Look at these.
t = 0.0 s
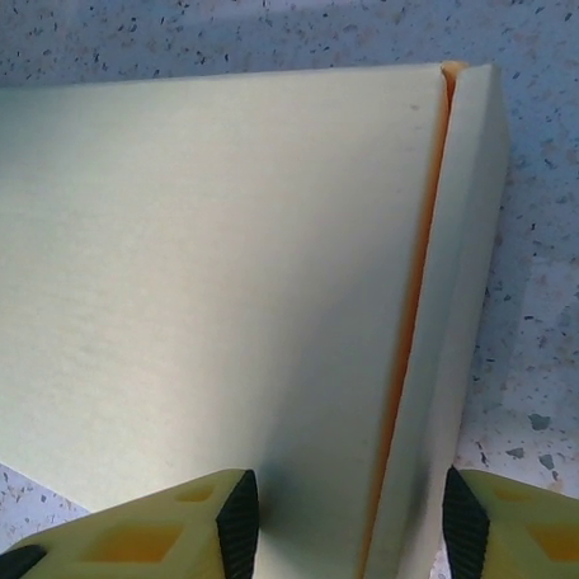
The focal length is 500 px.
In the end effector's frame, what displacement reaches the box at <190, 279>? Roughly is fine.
3 cm to the left, then 3 cm up, then 3 cm forward
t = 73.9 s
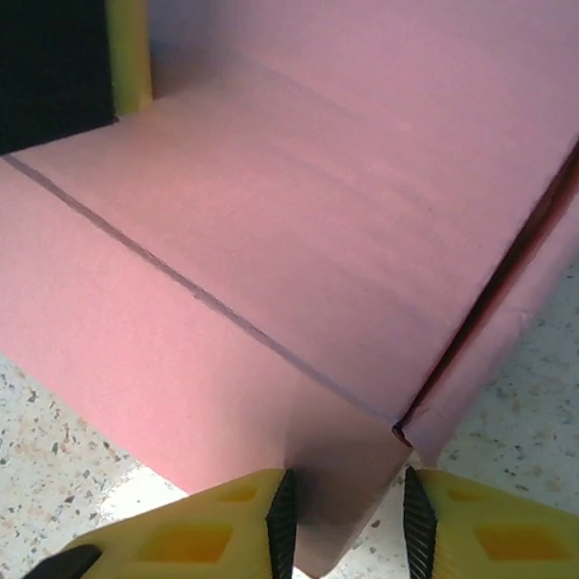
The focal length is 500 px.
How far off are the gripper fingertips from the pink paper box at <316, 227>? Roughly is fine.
about 5 cm
